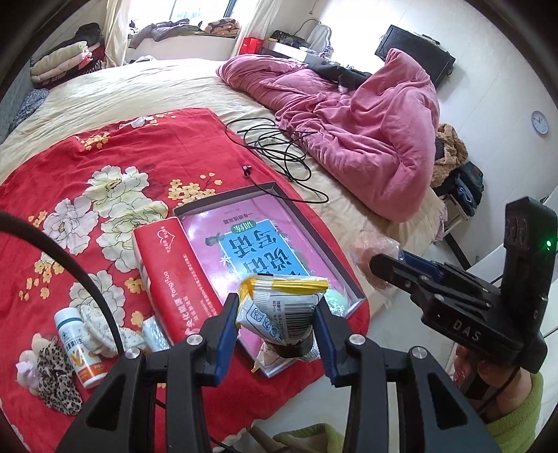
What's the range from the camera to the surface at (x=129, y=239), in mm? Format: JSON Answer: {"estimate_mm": 300}
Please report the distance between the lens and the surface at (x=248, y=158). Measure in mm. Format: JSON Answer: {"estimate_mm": 528}
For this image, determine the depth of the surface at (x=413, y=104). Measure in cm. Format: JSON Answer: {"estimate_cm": 39.6}
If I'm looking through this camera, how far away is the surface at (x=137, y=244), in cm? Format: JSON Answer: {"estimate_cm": 22.5}
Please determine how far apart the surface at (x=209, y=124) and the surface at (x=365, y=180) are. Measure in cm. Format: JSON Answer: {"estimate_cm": 48.6}
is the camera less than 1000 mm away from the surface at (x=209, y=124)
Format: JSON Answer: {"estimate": true}
